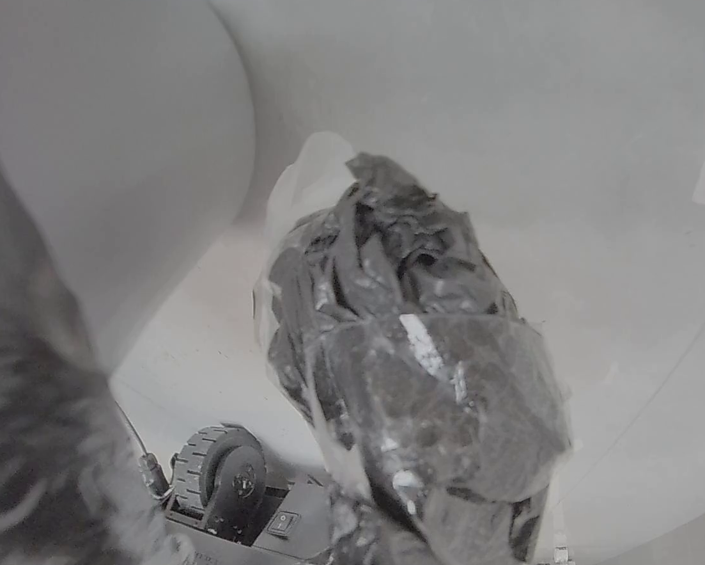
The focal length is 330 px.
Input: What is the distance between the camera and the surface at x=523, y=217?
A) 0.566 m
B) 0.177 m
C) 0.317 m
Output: B)
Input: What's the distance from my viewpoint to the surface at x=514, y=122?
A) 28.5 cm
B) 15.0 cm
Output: B)
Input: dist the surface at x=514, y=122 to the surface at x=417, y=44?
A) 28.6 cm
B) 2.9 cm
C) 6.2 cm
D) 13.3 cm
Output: C)
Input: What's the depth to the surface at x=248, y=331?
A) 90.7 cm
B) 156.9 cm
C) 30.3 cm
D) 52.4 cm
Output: C)
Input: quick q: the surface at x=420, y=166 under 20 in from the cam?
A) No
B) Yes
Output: B)
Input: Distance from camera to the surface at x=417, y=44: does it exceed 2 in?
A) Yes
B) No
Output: A)
